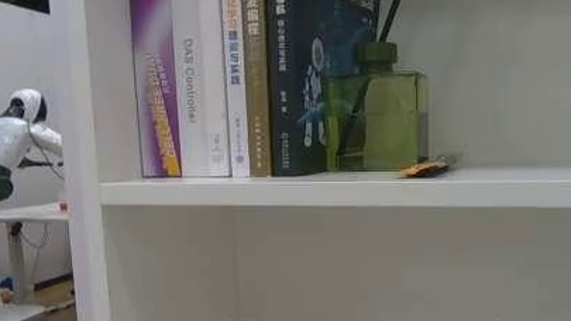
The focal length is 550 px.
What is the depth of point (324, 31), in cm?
51.3
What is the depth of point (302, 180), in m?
0.44
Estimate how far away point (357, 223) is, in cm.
66.0
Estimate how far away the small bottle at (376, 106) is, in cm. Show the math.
True span ≈ 9.5 cm
Edge pixels: (326, 108), (428, 104)
Span in the image = √((428 - 326)² + (108 - 104)²) = 102 px
Distance = focal length · true span / span in the image = 550 · 9.5 / 102 = 51.2 cm
